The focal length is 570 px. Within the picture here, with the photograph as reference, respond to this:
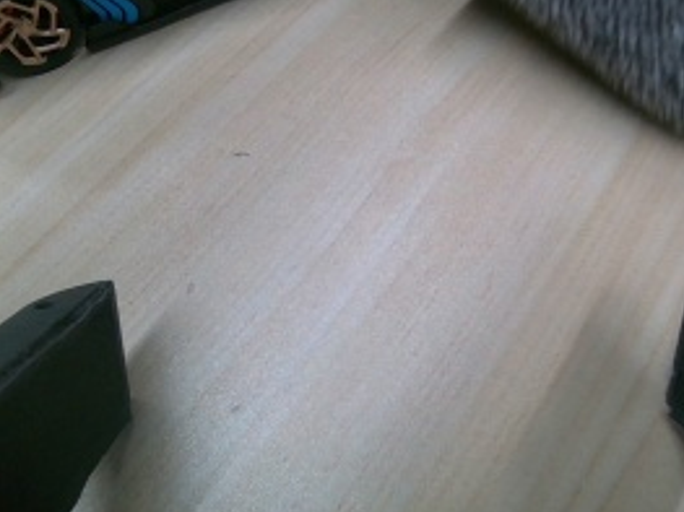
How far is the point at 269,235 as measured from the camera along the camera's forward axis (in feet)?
0.374

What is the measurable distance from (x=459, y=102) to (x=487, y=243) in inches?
1.45

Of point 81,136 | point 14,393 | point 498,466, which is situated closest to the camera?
point 14,393

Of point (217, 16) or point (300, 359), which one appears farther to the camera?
point (217, 16)

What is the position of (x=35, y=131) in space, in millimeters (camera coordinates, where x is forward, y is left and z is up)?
(125, 68, 28)

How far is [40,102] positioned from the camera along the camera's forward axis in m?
0.129

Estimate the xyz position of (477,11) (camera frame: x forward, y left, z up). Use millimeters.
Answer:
(145, -35, 62)

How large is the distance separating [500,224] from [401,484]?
55mm

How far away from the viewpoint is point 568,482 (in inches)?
3.65

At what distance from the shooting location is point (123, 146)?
124mm

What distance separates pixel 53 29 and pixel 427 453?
0.119 meters

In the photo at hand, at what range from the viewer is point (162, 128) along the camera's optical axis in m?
0.126

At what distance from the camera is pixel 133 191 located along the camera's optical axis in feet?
0.389

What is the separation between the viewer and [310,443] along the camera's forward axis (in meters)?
0.096

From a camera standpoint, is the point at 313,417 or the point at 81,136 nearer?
the point at 313,417

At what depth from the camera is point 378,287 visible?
0.109 meters

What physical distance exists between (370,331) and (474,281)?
0.023 m

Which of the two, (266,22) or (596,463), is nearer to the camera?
(596,463)

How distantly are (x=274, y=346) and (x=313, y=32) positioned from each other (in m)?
0.081

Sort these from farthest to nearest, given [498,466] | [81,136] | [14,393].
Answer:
[81,136]
[498,466]
[14,393]

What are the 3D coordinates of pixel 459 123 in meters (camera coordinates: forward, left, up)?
(0.128, -0.026, 0.030)

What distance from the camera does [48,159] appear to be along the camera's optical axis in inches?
4.80

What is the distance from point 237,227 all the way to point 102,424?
4.9cm
